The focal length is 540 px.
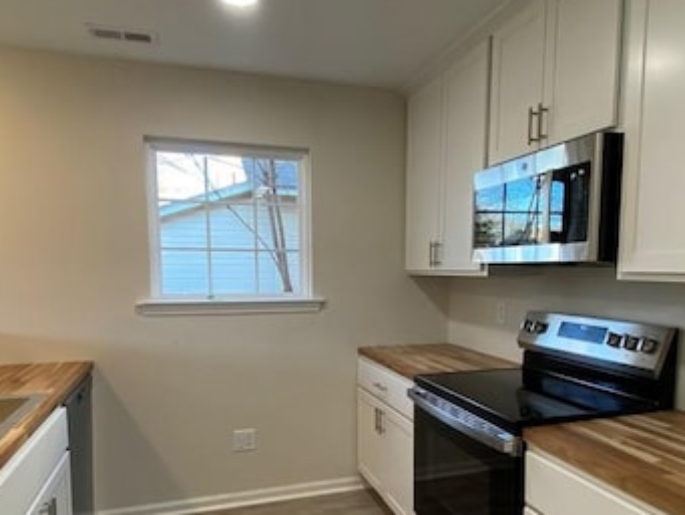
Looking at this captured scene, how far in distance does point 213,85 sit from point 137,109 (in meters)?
0.41

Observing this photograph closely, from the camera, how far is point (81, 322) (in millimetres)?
2751

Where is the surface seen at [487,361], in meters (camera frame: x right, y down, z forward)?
(0.76, 0.55, 2.74)

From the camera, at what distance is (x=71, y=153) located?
109 inches

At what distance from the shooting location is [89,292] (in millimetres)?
2765

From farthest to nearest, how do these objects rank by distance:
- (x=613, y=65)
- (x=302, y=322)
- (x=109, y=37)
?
1. (x=302, y=322)
2. (x=109, y=37)
3. (x=613, y=65)

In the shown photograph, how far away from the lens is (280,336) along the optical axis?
9.98 ft

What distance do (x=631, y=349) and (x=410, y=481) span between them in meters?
1.12

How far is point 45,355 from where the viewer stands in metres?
2.70

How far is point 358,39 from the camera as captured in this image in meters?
2.58

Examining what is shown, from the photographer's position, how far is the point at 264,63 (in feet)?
9.41

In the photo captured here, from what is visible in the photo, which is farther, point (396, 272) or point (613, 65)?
point (396, 272)

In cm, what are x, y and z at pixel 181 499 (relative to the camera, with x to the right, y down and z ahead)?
(-89, 135, 285)

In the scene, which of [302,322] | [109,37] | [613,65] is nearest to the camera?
[613,65]

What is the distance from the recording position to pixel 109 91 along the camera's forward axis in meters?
2.83

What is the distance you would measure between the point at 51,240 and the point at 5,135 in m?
0.52

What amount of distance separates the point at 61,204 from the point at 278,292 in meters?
1.17

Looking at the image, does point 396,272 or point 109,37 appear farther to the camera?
point 396,272

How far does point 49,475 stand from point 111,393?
965 millimetres

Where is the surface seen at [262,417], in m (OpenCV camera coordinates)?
(-0.46, 0.92, 3.00)

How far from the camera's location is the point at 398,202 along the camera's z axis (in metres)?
3.27

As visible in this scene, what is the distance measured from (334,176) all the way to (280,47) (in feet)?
2.45

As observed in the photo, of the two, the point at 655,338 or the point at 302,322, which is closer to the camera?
the point at 655,338
